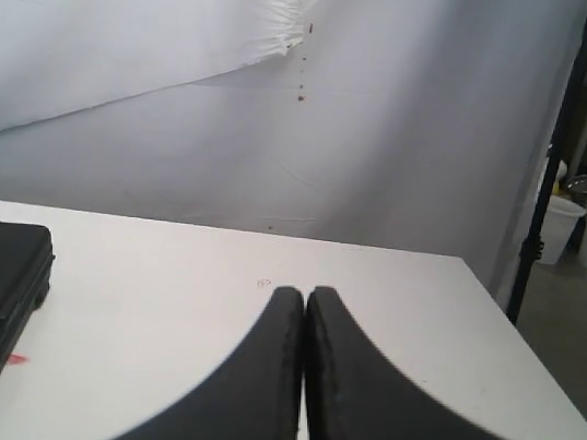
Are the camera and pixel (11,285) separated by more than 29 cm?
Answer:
Yep.
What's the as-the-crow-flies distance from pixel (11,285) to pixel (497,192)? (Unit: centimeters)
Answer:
87.6 cm.
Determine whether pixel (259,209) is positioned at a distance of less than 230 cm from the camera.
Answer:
Yep.
